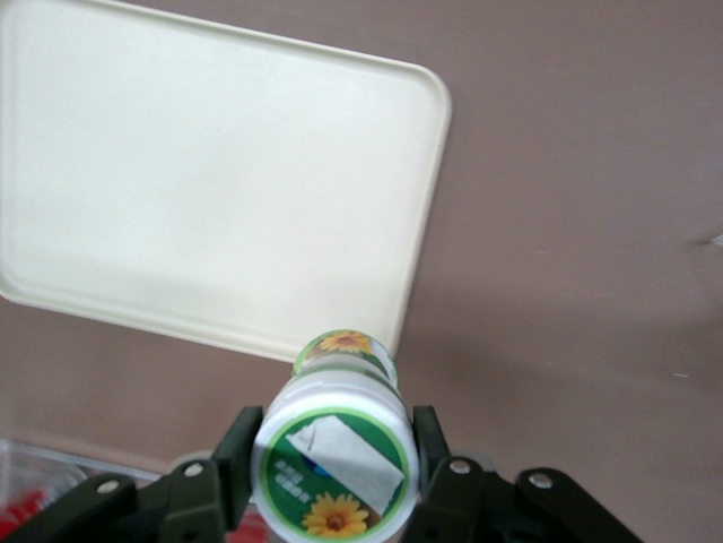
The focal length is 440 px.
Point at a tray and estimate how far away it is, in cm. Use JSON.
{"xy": [219, 186], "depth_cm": 37.7}
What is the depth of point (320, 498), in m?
0.13
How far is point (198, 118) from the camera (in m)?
0.37
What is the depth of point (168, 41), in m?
0.35
